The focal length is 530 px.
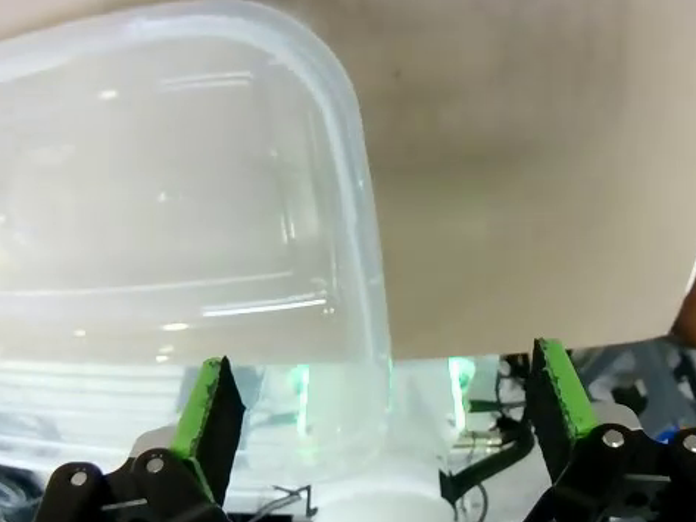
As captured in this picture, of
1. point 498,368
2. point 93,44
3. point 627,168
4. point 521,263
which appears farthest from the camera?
point 498,368

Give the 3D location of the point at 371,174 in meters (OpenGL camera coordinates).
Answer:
(0.011, 0.041, -0.251)

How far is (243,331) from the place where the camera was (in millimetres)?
313

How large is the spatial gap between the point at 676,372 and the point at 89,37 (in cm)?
161.3

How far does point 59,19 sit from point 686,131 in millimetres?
312

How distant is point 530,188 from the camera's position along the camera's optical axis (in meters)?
0.25

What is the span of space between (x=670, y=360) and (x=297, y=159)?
1.51m

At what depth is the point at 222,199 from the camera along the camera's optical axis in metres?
0.26

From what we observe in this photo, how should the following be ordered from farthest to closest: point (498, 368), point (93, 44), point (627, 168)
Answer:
point (498, 368) > point (627, 168) > point (93, 44)

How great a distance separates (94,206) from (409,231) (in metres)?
0.17

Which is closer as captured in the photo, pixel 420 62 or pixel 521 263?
pixel 420 62

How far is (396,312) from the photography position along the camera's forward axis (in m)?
0.30

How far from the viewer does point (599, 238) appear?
271 millimetres

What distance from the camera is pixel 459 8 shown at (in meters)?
0.20

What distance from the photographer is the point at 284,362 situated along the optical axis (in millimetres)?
327

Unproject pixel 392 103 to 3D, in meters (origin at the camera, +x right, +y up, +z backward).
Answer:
(0.019, 0.070, -0.230)

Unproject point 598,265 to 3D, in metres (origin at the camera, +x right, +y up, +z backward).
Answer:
(0.142, -0.003, -0.281)

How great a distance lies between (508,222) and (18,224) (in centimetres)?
27.5

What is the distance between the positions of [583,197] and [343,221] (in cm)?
12.4

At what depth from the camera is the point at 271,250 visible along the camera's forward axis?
27.8cm

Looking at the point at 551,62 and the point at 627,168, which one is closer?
the point at 551,62

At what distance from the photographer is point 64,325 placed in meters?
0.32

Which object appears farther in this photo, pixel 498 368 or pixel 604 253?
pixel 498 368
